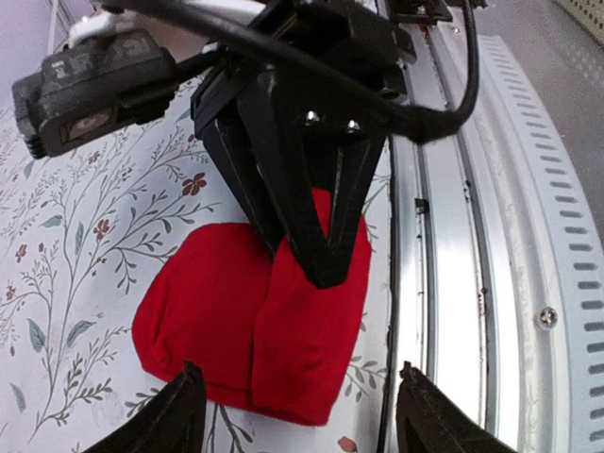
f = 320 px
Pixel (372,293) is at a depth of 143 millimeters.
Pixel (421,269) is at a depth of 145 millimeters.
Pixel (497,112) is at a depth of 191 millimeters.
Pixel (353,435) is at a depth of 110 millimeters.
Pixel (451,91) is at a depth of 210 millimeters.
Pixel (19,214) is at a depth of 221 millimeters.
